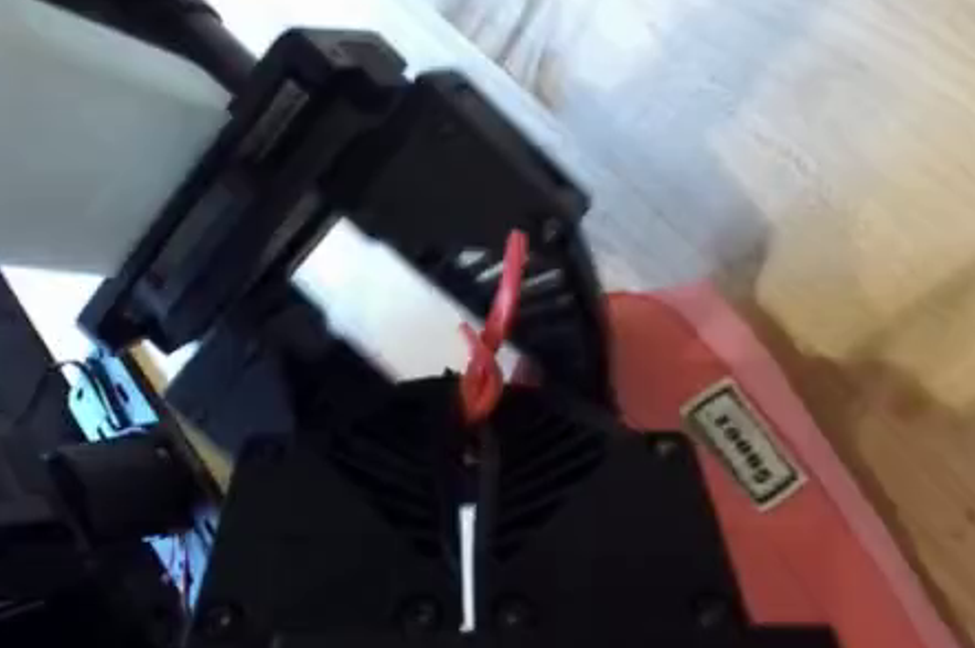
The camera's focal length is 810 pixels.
How long is the small white label from one end to the other? Give it in centimeters. 3.7 centimeters
Tell me how far into the scene the small white label sits, measured from the camera. Give it in centimeters. 23.1 centimeters
Give your best guess for how wide the small white label is. Give it in centimeters. 1.6 centimeters
